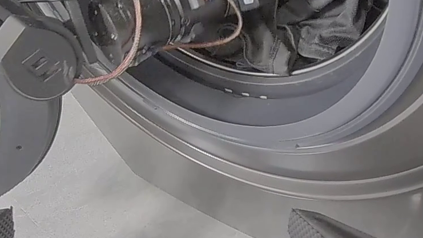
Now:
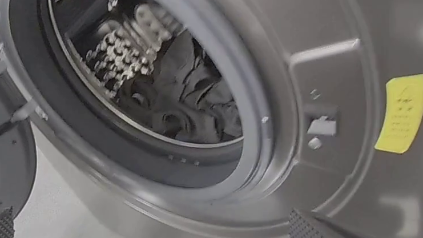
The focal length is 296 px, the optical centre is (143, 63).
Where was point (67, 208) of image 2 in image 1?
[98, 154]
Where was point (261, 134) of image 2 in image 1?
[420, 17]
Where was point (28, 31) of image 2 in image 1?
out of view
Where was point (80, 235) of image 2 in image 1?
[111, 185]
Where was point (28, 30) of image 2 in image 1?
out of view
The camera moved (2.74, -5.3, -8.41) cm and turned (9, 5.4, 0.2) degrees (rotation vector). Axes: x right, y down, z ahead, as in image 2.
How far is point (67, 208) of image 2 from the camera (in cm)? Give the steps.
In image 1: (98, 154)
Lens distortion: too large to triangulate
Estimated depth ≈ 78.9 cm
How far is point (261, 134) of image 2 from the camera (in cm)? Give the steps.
In image 1: (420, 17)
Lens distortion: too large to triangulate
Estimated depth ≈ 19.7 cm
